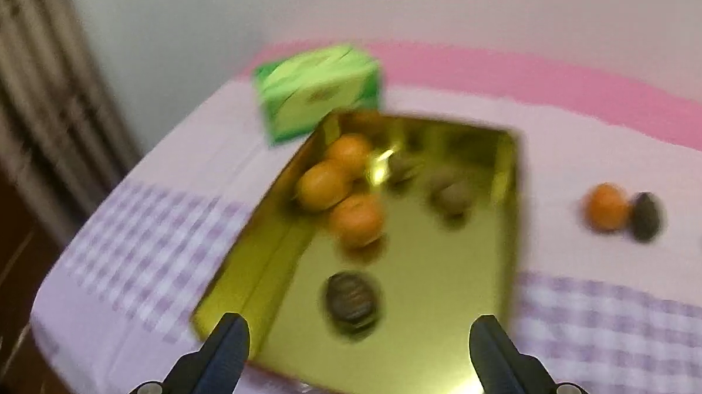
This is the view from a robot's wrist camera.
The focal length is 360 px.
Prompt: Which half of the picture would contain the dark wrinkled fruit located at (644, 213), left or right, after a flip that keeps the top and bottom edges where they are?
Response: left

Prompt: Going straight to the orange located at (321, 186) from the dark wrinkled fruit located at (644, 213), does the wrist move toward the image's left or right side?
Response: left

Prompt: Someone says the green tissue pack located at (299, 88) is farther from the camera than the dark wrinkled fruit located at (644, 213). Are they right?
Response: yes

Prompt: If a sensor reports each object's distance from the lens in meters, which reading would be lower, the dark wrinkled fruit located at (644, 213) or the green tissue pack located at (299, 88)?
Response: the dark wrinkled fruit

